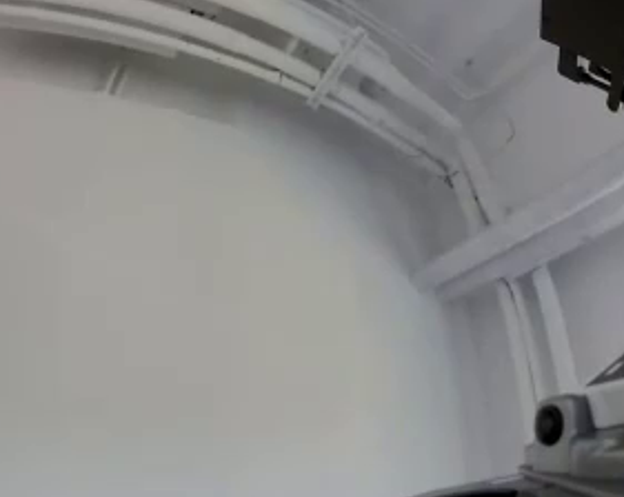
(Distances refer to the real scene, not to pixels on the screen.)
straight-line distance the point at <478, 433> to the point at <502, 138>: 1.68 metres.
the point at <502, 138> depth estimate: 2.04 metres.
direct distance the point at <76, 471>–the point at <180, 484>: 0.30 metres.
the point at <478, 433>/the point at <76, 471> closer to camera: The point at <76, 471>.
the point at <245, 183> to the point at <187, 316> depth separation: 0.48 metres.
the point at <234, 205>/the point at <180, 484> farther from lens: The point at <234, 205>.
